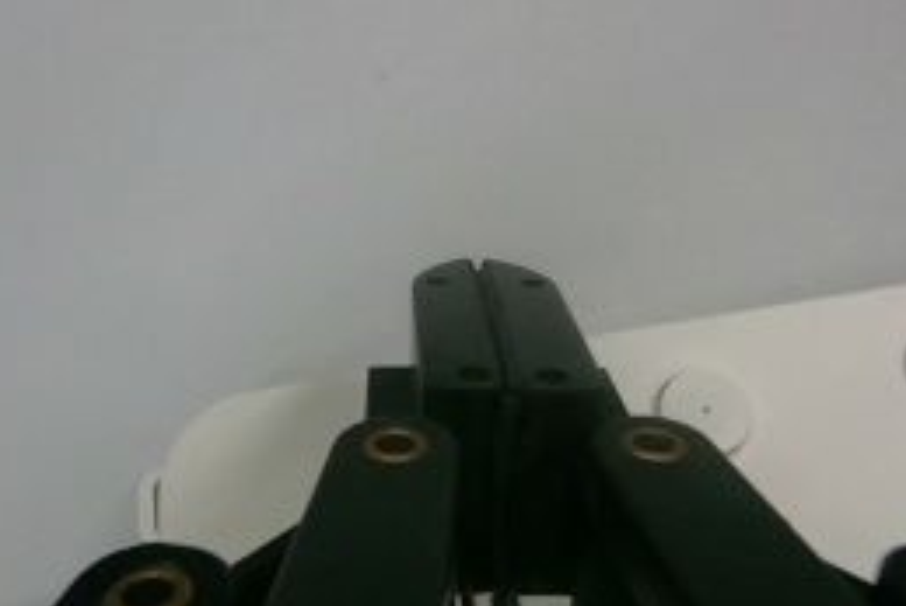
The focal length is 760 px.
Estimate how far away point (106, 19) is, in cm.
20.7
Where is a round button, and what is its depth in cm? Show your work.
Pixel: (704, 408)
Edge pixels: (667, 385), (749, 426)
Apparent span = √((749 - 667)² + (426 - 385)²) = 92 px
True span ≈ 1.4 cm
Distance = focal length × true span / apparent span = 760 × 1.4 / 92 = 11.6 cm
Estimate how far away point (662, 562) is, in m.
0.062
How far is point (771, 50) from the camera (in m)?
0.190
